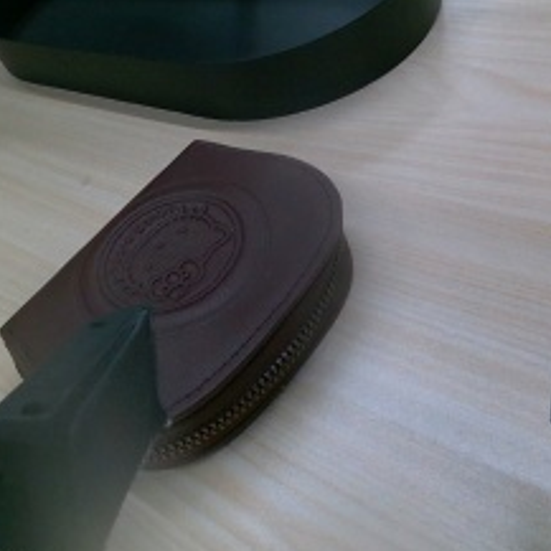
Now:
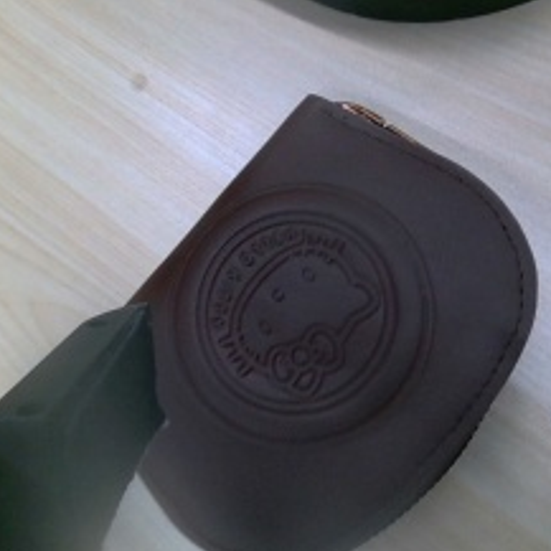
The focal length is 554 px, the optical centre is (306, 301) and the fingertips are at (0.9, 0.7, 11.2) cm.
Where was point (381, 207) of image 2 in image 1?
[235, 183]
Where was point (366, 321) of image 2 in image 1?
[222, 247]
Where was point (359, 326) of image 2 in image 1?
[216, 251]
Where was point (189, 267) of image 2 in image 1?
[93, 249]
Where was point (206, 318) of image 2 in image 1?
[105, 272]
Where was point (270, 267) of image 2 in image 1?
[155, 231]
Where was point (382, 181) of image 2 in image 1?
[236, 170]
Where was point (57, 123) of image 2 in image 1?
[21, 214]
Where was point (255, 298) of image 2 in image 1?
[142, 251]
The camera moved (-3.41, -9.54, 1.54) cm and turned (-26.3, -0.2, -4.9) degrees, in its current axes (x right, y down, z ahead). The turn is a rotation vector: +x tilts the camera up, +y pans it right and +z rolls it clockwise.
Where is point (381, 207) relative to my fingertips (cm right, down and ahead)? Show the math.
Match in image 1: (235, 183)
Lens distortion: small
With the camera's turn undone = (235, 183) rotated by (26.3, 0.2, 4.9) degrees = (245, -144)
Disparity in y = -144 − 207 = -351 px
Pixels from centre = -144 − 301 = -445 px
Depth = (focal length × move down − pixels from centre × move ahead) ÷ disparity = (554 × (-9.54) − (-445) × 1.54) ÷ (-351) = (-5285.16 − (-685.3)) ÷ (-351) = -4599.86 ÷ (-351) = 13.1 cm
Right of the camera = (x − centre x) × depth ÷ focal length = (381 − 306) × 13.1 ÷ 554 = 1.8 cm
Down from the camera = (y − centre y) × depth ÷ focal length = (207 − 301) × 13.1 ÷ 554 = -2.2 cm
From the fingertips = (right, down, depth) − fingertips = (1.8, -2.2, 13.1) − (0.9, 0.7, 11.2) = (0.9, -2.9, 1.9) cm
Is that point where the fingertips would close? no
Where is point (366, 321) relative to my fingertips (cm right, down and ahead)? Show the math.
Match in image 1: (222, 247)
Lens distortion: small
With the camera's turn undone = (222, 247) rotated by (26.3, 0.2, 4.9) degrees = (228, -52)
Disparity in y = -52 − 321 = -373 px
Pixels from centre = -52 − 301 = -353 px
Depth = (focal length × move down − pixels from centre × move ahead) ÷ disparity = (554 × (-9.54) − (-353) × 1.54) ÷ (-373) = (-5285.16 − (-543.62)) ÷ (-373) = -4741.54 ÷ (-373) = 12.7 cm
Right of the camera = (x − centre x) × depth ÷ focal length = (366 − 306) × 12.7 ÷ 554 = 1.4 cm
Down from the camera = (y − centre y) × depth ÷ focal length = (321 − 301) × 12.7 ÷ 554 = 0.5 cm
From the fingertips = (right, down, depth) − fingertips = (1.4, 0.5, 12.7) − (0.9, 0.7, 11.2) = (0.5, -0.2, 1.5) cm
Is that point where the fingertips would close? maybe
